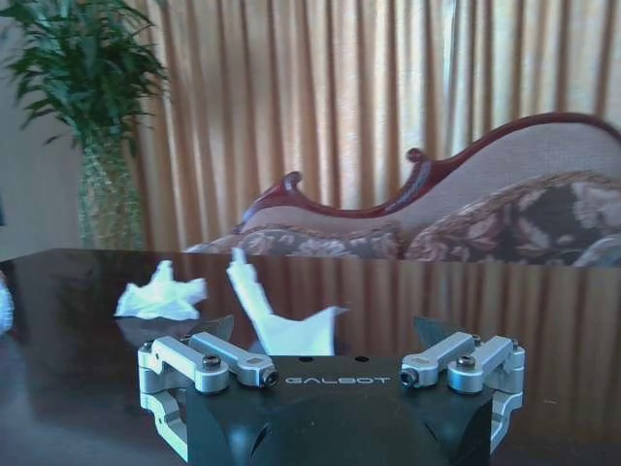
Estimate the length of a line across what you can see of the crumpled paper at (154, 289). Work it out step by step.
Real size ≈ 7.9 cm
Endpoints: (126, 288), (206, 292)
Apparent size = √((206 - 126)² + (292 - 288)²) = 80 px
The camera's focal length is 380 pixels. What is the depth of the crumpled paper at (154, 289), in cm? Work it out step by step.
Distance = focal length × real size / apparent size = 380 × 7.9 / 80 = 37.5 cm
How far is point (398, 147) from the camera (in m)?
2.16
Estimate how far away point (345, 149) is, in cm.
223.0
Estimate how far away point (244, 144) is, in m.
2.45
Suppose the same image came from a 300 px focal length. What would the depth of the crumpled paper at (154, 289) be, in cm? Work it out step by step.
Distance = focal length × real size / apparent size = 300 × 7.9 / 80 = 29.6 cm
